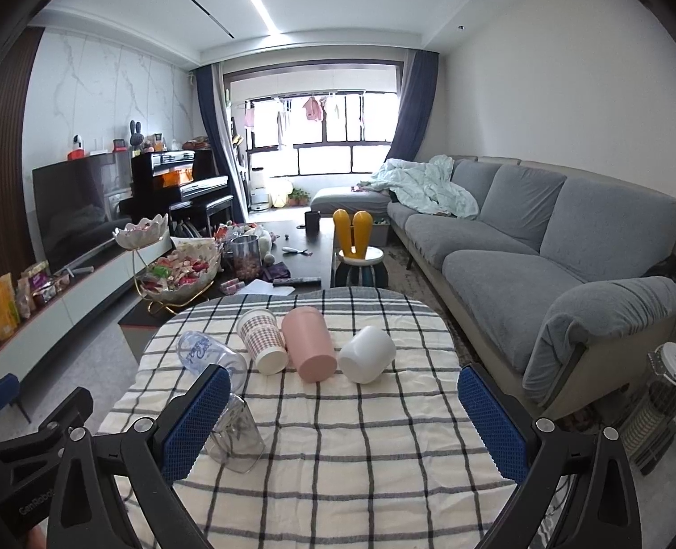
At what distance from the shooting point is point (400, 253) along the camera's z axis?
2.314 m

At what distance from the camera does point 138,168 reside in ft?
6.261

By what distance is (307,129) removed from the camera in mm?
4115

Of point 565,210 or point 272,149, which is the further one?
point 272,149

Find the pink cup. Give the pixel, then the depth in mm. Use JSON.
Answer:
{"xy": [309, 343], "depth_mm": 384}

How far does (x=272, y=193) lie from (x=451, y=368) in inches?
186.91

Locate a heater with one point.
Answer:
[666, 405]

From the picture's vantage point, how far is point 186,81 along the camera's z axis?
2603 mm

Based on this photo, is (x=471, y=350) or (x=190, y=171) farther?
(x=190, y=171)

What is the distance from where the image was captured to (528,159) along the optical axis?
1.576 m

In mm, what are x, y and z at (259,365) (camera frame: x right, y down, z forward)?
(-117, 133, 380)

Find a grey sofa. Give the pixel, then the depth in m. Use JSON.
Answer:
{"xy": [541, 258], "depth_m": 1.079}

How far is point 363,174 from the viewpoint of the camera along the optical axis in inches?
178.40

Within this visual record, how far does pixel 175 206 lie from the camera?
2.138 m

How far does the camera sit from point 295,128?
409.2cm

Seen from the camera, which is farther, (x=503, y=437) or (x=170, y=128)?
(x=170, y=128)

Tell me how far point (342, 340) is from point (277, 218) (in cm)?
350.8

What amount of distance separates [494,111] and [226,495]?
2.867 meters

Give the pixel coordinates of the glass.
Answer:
[237,434]

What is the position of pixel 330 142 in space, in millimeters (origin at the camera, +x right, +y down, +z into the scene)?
(-139, -2213, 4245)

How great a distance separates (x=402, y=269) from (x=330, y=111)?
331.5cm
